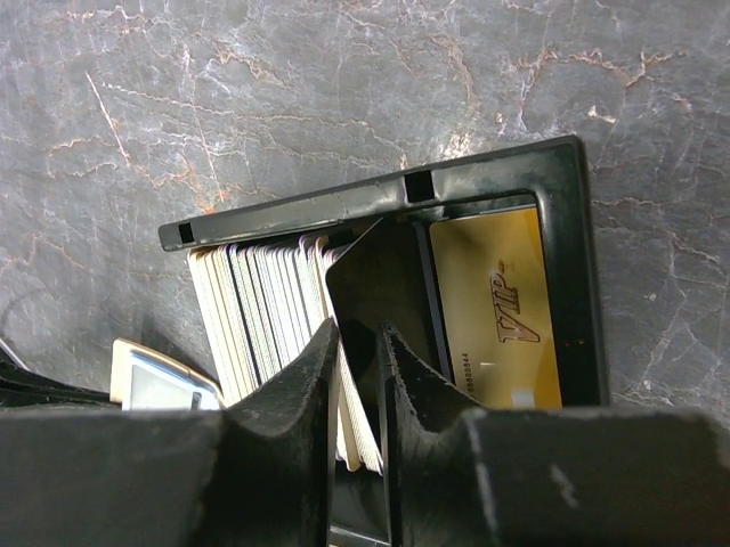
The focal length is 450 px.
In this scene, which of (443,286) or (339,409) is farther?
(443,286)

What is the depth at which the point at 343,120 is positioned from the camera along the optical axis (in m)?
0.201

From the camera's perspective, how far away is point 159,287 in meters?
0.309

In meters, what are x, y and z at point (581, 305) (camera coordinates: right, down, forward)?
(0.045, 0.006, 0.092)

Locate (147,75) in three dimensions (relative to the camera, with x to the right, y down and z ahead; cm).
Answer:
(-12.8, -11.8, 26.2)

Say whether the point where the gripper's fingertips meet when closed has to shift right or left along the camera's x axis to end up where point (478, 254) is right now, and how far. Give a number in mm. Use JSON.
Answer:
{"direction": "right", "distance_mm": 47}

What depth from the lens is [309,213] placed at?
12.2 cm

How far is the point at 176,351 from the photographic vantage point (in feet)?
1.042

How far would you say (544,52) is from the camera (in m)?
0.153

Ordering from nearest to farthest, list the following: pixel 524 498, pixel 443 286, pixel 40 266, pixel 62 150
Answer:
pixel 524 498 < pixel 443 286 < pixel 62 150 < pixel 40 266

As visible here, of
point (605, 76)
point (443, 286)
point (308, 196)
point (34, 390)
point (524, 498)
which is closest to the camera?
point (524, 498)

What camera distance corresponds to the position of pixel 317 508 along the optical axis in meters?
0.072

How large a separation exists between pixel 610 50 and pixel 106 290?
358mm

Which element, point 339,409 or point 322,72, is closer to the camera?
point 339,409

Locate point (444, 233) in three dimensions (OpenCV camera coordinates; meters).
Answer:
(0.032, -0.017, 0.177)

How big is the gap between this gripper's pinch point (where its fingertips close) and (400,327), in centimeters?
2.1

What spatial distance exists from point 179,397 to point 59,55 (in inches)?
9.79

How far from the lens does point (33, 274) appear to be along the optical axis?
411 mm

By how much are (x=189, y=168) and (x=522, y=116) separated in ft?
0.621

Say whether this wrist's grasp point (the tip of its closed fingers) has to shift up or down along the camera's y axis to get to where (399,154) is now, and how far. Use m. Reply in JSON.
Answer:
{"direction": "up", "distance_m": 0.069}

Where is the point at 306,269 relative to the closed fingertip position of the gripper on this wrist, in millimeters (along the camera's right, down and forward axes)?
(-18, -20, 10)

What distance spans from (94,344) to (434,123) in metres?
0.352

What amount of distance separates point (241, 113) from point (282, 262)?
10.9 cm

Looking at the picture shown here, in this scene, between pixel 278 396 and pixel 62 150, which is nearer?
pixel 278 396

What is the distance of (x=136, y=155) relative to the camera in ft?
0.939

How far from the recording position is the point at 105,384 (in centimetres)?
39.0

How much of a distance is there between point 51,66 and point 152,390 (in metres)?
0.239
